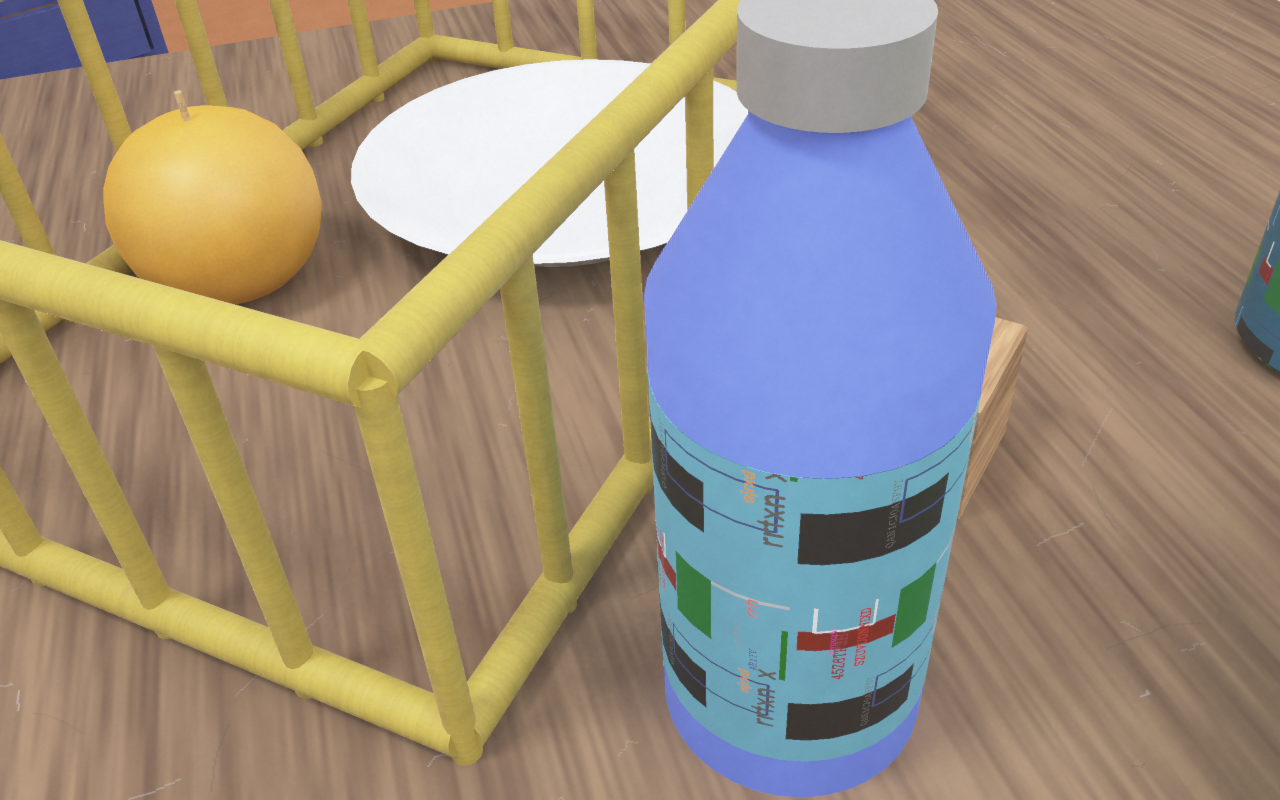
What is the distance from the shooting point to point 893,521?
0.200 metres

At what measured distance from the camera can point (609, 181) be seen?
10.42 inches

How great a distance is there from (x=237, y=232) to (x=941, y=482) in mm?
269

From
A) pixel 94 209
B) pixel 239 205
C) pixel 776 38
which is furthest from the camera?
pixel 94 209

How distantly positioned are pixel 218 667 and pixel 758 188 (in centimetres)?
20.0

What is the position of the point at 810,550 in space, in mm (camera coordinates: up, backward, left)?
(-27, -201, -31)

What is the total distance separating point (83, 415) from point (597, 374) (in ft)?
0.546

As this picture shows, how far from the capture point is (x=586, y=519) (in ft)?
1.006

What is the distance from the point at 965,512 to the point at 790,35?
193mm

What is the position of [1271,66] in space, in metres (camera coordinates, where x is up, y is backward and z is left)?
(0.158, -0.531, -0.300)

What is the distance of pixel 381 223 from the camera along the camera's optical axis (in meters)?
0.411

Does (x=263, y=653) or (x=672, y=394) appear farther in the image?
(x=263, y=653)

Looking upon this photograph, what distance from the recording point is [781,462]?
0.189 meters

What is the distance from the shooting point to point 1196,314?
15.21 inches

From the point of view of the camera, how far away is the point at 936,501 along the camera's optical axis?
0.669 ft

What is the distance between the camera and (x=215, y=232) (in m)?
0.375

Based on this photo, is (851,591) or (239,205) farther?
(239,205)
